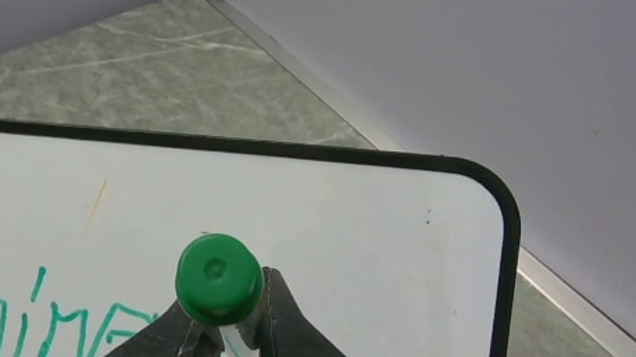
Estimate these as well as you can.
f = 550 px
Depth of the green cap @ (217,272) from the viewer in inches? Answer: 3.8 inches
For my lab report, what is the width of the green cap @ (217,272) in inches? Answer: 0.6 inches
